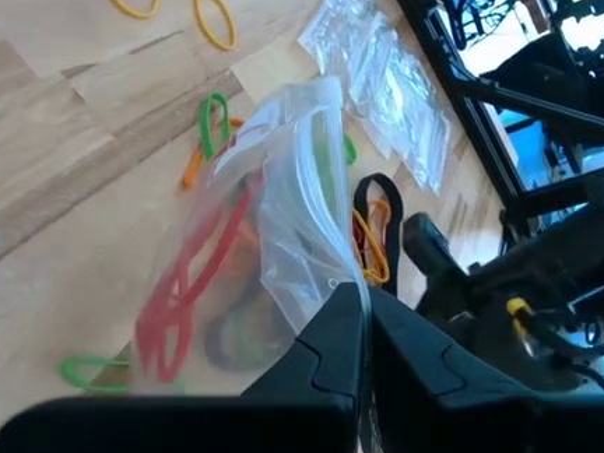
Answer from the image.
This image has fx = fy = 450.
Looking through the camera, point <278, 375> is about 0.064 metres away.
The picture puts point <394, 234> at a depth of 0.443 metres.
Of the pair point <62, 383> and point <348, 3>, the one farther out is point <348, 3>.
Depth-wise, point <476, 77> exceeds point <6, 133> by 0.433 metres.
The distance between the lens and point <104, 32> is 0.279 metres.
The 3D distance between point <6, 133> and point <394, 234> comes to 0.325 metres.
